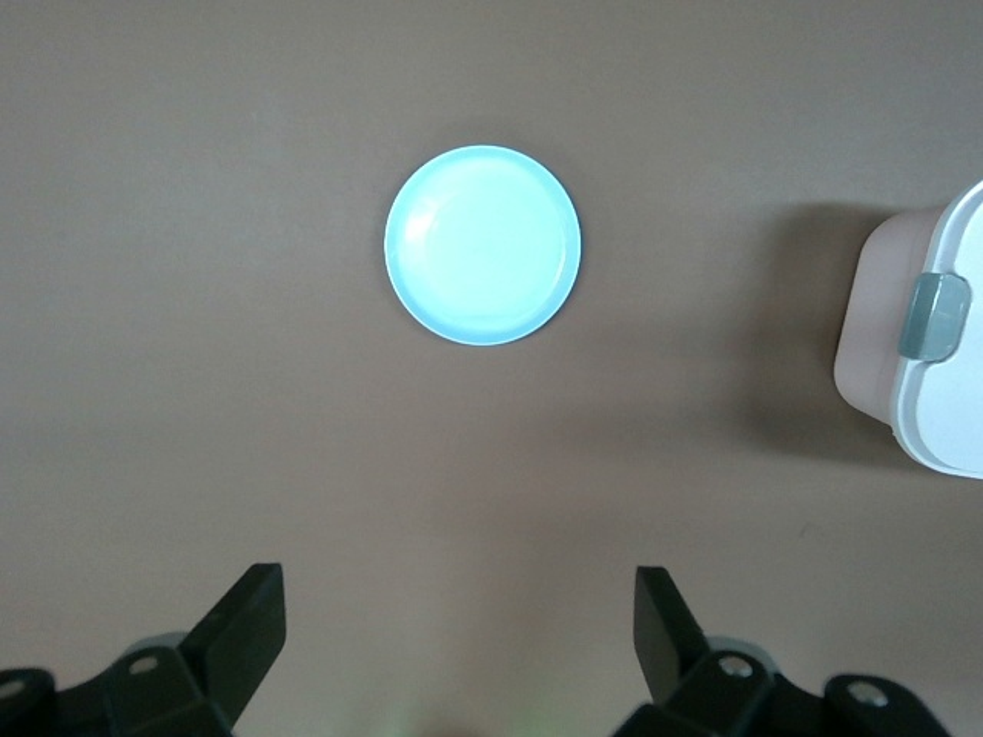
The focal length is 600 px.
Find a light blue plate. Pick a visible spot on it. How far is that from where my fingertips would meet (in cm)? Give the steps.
Where the fingertips would meet: at (459, 600), depth ≈ 16.4 cm
Light blue plate: at (483, 229), depth ≈ 57.5 cm
Ahead = object depth - fingertip depth = 57.5 - 16.4 = 41.1 cm
Right of the fingertips ≈ -0.3 cm
Down from the fingertips ≈ -20.3 cm
Distance = √(ahead² + right² + down²) = √(41.1² + (-0.3)² + (-20.3)²) = 45.8 cm
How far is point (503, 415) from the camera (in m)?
0.62
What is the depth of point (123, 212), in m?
0.58
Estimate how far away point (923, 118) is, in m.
0.56
